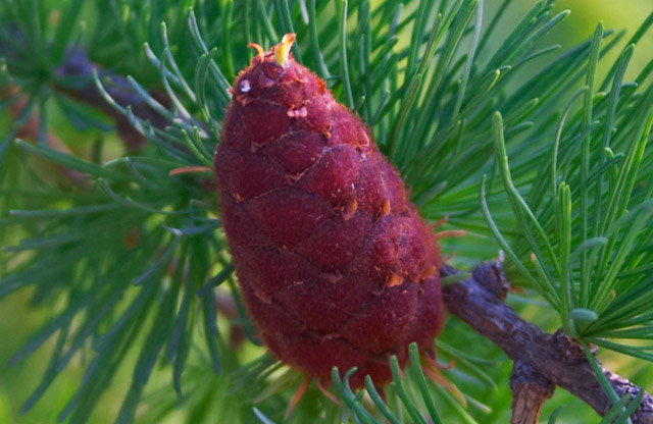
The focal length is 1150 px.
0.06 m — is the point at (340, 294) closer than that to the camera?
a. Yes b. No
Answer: b
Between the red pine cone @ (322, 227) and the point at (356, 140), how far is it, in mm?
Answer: 9 mm
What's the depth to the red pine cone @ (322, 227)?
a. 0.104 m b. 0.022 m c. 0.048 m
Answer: a
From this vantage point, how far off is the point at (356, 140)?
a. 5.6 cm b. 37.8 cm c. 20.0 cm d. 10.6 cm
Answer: d
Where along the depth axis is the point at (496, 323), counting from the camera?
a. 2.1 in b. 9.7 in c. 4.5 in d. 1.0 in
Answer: c
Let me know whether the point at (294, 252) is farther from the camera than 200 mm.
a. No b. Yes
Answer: a
